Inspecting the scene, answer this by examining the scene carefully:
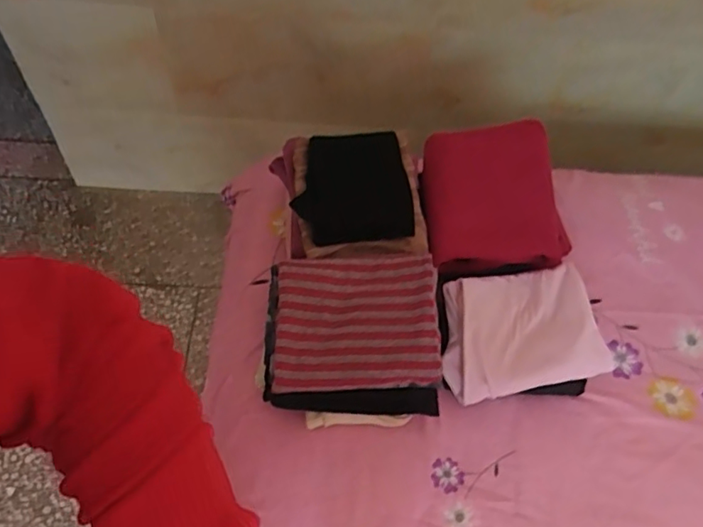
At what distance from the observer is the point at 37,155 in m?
1.517

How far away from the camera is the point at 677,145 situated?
1.335 m

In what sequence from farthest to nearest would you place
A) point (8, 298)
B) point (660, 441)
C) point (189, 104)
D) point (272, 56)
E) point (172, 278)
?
point (172, 278), point (189, 104), point (272, 56), point (660, 441), point (8, 298)

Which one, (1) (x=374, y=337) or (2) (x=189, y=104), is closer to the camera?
(1) (x=374, y=337)

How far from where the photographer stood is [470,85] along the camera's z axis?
1.207 metres

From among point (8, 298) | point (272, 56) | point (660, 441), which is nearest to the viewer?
point (8, 298)

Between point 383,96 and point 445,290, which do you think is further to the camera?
point 383,96

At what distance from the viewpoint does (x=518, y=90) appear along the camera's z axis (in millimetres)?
1231

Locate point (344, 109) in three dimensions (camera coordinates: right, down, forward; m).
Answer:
(-0.016, -0.340, 1.249)

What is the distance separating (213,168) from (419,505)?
100.0cm

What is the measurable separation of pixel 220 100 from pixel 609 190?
82.8 cm

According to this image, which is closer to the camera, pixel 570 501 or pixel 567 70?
pixel 570 501

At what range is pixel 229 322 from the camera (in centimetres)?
86.6

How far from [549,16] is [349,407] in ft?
2.736

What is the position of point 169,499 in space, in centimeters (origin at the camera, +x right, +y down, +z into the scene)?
(-9.2, 11.9, 28.4)

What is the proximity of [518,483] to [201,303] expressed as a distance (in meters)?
0.907

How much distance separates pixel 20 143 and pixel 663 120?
64.27 inches

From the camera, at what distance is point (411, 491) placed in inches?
28.84

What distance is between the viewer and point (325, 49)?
1.094m

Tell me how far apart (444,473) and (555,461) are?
0.151 meters

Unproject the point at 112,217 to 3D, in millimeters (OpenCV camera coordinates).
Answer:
(-637, -122, 1506)

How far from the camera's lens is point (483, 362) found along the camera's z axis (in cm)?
78.0

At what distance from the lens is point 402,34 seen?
42.88 inches
